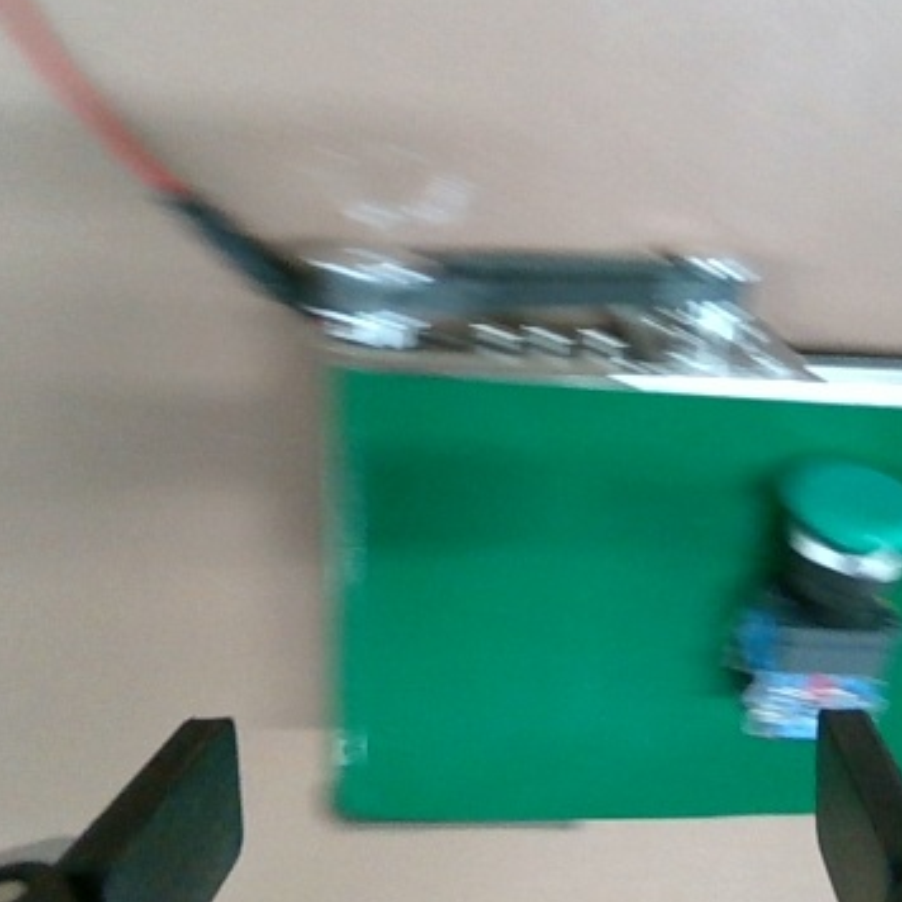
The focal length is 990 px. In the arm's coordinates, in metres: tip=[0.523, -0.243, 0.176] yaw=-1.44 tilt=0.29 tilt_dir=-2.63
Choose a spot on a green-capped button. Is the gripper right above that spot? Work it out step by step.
Green-capped button: at (829, 596)
Spot straight below the gripper: (511, 448)
Gap right in the picture ~ 0.089 m
Gap up in the picture ~ -0.049 m
Picture right, in the arm's axes = (cos(yaw), sin(yaw)) = (cos(-1.44), sin(-1.44)) = (0.130, -0.991)
Picture up, in the arm's axes = (-sin(yaw), cos(yaw)) = (0.991, 0.130)
Move = gap right * picture right + gap up * picture up = 0.089 * (0.130, -0.991) + (-0.049) * (0.991, 0.130) = (-0.037, -0.095) m
Goal = tip + move = (0.523, -0.243) + (-0.037, -0.095) = (0.486, -0.338) m
Length of the move = sqrt((-0.037)**2 + (-0.095)**2) = 0.102 m
Lined up (within 0.02 m)? 0.102 >= 0.02, so no
